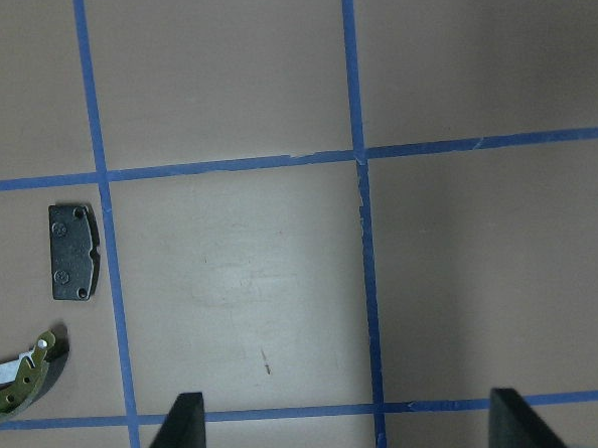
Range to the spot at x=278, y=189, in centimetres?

42.7

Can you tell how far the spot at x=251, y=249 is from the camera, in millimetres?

434

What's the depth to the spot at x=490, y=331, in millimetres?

423

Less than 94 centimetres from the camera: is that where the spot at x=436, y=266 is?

yes

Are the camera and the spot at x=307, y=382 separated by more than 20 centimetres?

yes

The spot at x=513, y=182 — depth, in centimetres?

41.0

